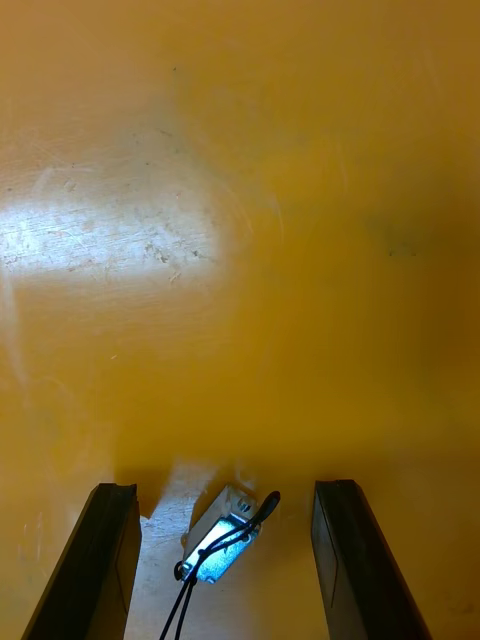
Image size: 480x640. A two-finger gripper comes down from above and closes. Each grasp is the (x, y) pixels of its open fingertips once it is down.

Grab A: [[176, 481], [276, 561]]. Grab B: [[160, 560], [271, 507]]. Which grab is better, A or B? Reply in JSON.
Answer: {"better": "A", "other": "slips"}

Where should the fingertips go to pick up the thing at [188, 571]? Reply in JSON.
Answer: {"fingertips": [[164, 495], [262, 572]]}

